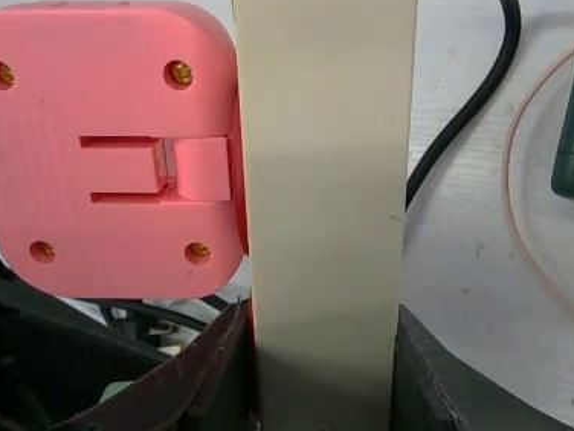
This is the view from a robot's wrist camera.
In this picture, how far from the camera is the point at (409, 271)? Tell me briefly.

Looks like 11.6 inches.

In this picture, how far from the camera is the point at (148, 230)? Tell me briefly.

Looks like 5.2 inches.

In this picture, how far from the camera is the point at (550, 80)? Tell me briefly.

Looks like 10.2 inches.

